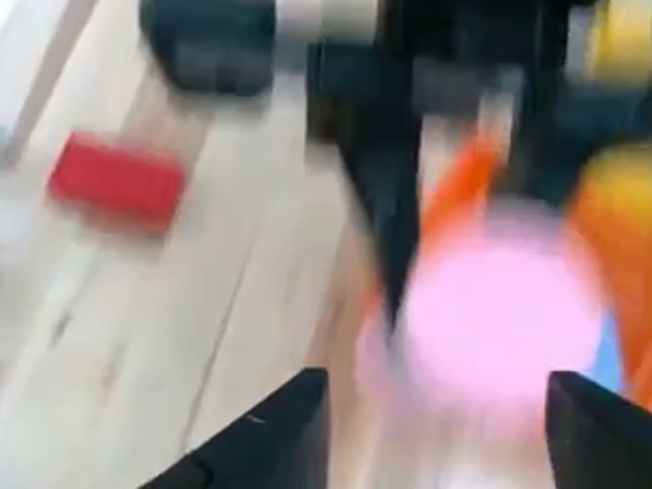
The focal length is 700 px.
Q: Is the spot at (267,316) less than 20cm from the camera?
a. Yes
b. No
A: b. No
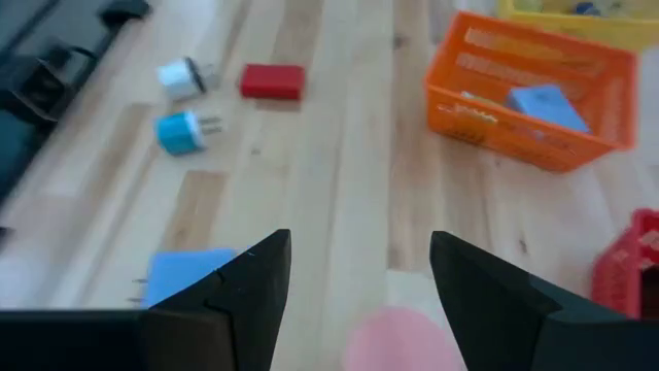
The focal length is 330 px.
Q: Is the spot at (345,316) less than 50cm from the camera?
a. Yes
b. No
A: a. Yes
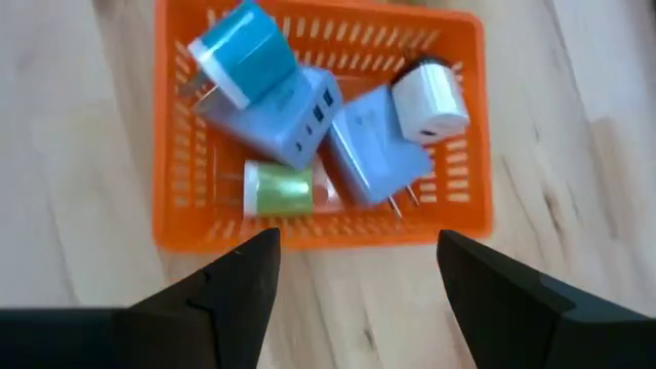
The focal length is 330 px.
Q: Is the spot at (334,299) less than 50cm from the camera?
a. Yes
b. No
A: a. Yes
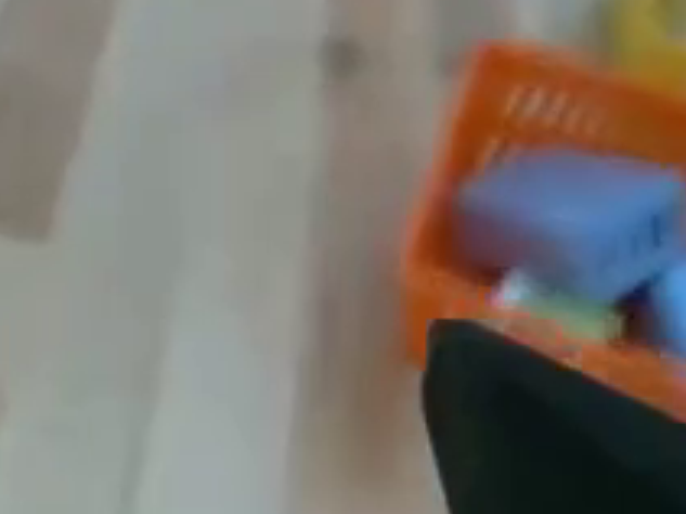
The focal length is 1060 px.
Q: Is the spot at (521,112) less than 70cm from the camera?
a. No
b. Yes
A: b. Yes
